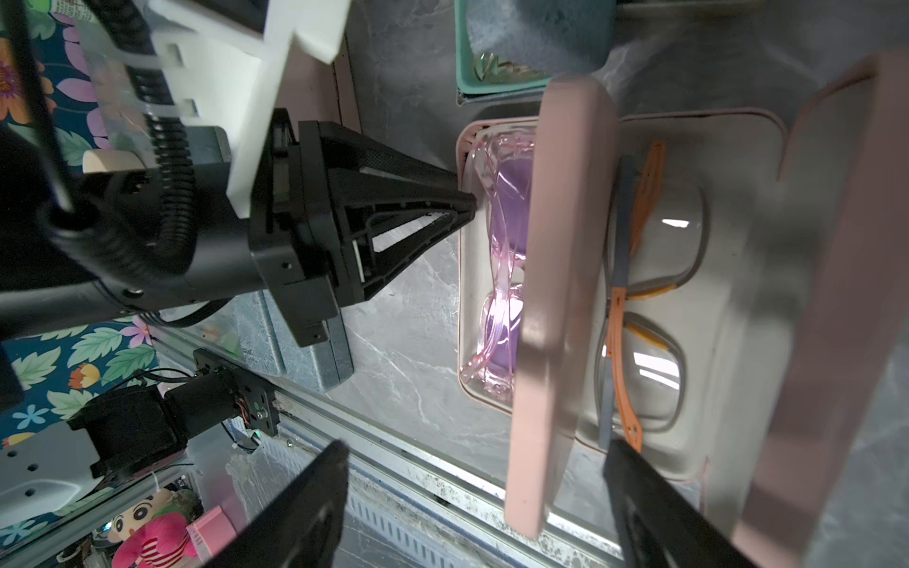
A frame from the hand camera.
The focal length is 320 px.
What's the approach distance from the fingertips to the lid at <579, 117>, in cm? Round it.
4 cm
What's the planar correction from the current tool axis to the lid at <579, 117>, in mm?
right by 31 mm and up by 86 mm
